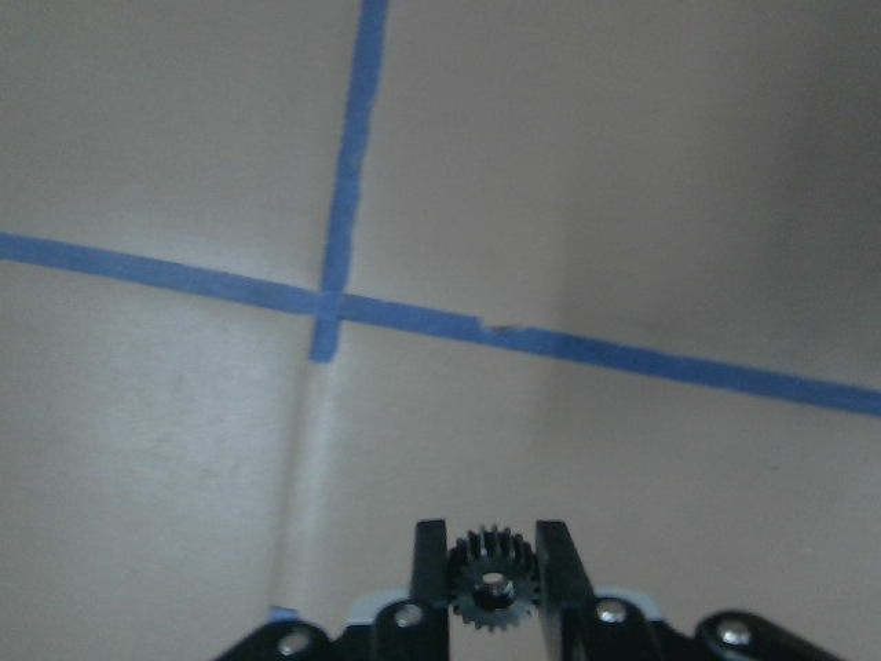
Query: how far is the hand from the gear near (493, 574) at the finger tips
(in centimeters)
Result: Around 2.4 cm to the gear near (493, 574).
